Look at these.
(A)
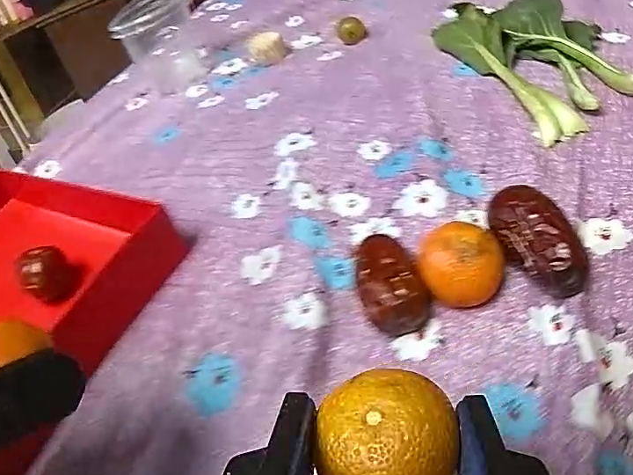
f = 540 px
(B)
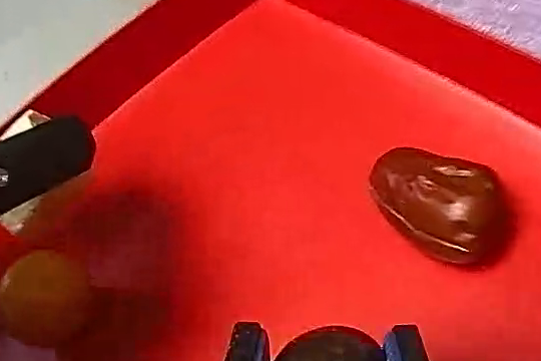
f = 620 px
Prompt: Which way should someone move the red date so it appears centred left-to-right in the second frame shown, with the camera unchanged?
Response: left

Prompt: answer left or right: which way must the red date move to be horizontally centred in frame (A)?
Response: left

